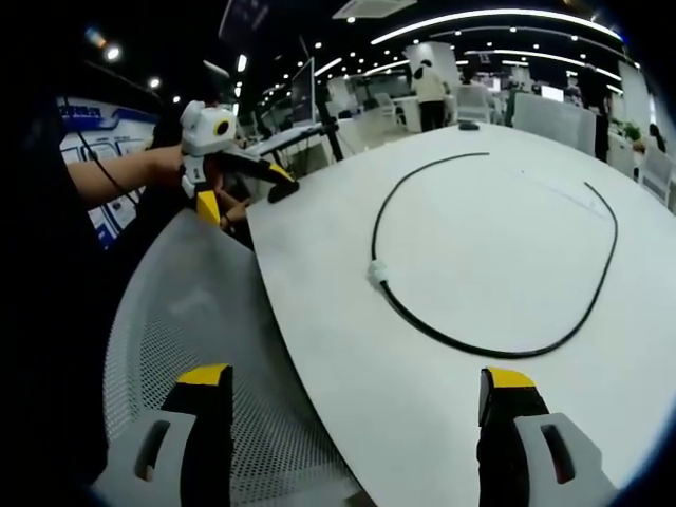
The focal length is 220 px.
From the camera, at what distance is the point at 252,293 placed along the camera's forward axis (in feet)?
1.087

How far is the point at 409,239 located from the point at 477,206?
0.150m

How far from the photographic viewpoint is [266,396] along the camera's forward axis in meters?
0.193

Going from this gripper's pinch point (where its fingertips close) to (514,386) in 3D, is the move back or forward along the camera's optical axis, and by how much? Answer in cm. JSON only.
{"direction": "back", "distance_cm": 5.8}

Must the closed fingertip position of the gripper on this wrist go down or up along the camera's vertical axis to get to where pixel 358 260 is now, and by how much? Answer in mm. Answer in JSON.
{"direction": "up", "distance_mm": 65}

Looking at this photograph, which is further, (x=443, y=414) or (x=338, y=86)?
(x=338, y=86)

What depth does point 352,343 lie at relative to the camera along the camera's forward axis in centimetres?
21.9

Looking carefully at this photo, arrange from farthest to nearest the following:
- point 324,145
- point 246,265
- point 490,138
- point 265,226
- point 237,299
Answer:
point 324,145, point 490,138, point 265,226, point 246,265, point 237,299

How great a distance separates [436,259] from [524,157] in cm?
53.7

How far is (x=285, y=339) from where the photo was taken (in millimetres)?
242

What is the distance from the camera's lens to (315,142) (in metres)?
1.792

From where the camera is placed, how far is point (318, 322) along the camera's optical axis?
25.0 centimetres

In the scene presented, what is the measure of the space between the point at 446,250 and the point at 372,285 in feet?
0.363

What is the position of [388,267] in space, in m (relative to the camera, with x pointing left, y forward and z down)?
(-0.052, 0.286, 0.007)

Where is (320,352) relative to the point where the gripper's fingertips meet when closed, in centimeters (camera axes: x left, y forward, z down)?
(3.3, 9.4, 3.2)

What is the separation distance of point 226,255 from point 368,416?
334mm

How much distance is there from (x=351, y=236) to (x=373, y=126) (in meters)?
5.034

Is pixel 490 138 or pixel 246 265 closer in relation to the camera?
pixel 246 265

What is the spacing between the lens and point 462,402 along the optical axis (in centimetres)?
14.2

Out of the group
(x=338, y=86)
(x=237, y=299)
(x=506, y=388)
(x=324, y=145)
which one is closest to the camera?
(x=506, y=388)

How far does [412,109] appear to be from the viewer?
314.8 centimetres

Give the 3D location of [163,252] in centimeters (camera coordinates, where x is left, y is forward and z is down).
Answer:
(25.5, 23.0, -1.3)

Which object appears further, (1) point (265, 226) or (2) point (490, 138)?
(2) point (490, 138)

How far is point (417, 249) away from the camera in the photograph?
0.296 m

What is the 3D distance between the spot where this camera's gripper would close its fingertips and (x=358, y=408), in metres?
0.078

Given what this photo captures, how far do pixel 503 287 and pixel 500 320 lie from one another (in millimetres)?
45

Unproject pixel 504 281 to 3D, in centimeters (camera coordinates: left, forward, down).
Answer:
(-18.3, 21.5, 2.2)
